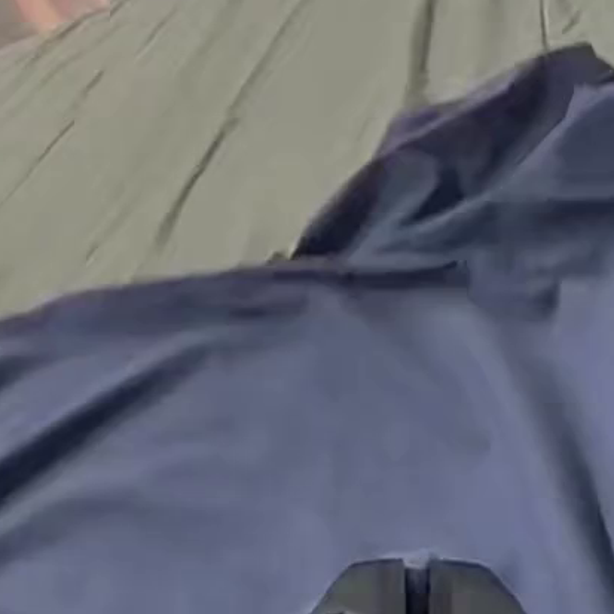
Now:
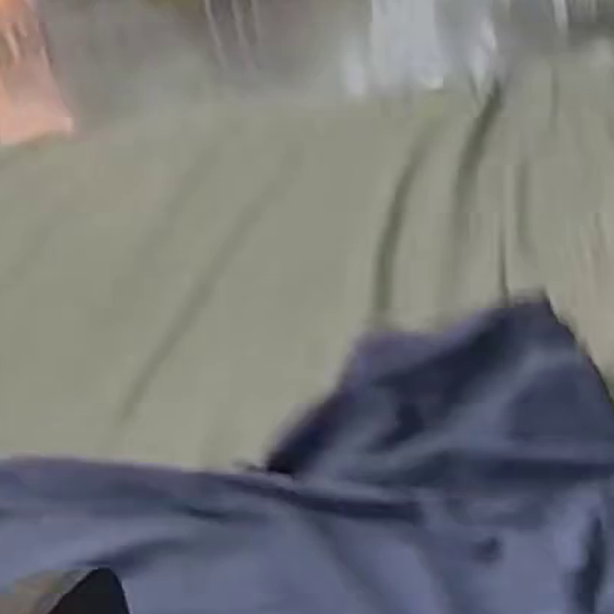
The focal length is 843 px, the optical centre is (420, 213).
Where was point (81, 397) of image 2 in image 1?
[118, 233]
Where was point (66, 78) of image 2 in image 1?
out of view
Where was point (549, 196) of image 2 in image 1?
out of view
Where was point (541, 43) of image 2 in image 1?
out of view
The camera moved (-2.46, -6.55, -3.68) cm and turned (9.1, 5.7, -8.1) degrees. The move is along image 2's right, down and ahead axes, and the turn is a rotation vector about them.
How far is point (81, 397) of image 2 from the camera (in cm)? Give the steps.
Match in image 1: (118, 233)
Lens distortion: too large to triangulate
Depth by eye ≈ 56.5 cm
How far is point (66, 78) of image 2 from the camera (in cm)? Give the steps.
Match in image 1: out of view, so can't triangulate
Depth by eye ≈ 410.4 cm
